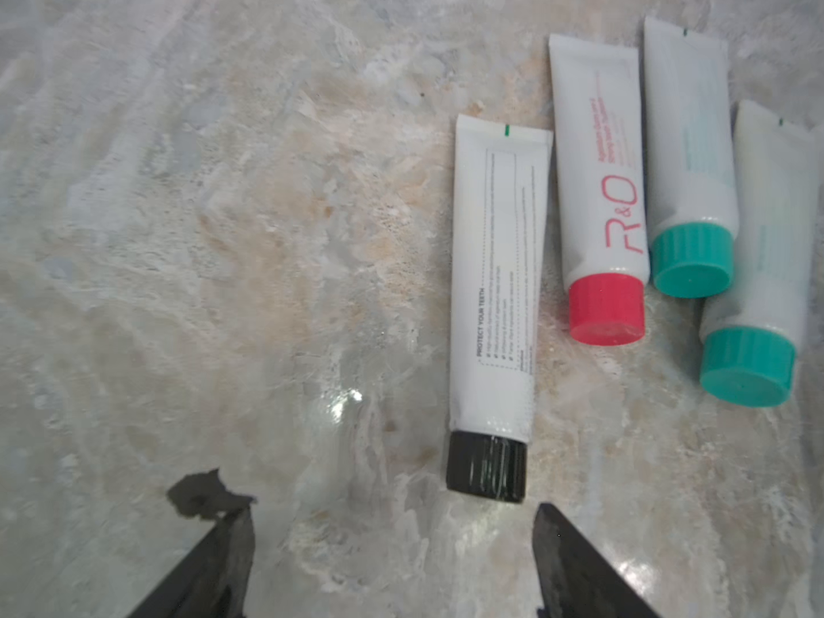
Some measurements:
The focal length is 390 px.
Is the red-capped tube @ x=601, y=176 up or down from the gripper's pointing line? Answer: up
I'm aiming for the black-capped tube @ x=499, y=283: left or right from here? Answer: right
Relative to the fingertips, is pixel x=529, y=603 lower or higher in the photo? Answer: lower
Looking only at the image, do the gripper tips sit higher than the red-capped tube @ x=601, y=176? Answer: no
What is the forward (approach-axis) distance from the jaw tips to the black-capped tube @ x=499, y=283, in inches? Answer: approximately 3.1in
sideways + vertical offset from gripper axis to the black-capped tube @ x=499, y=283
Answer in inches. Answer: right: 1.6in, up: 0.9in
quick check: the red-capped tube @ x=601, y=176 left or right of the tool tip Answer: right
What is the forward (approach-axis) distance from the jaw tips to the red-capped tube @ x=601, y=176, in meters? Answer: approximately 0.109m
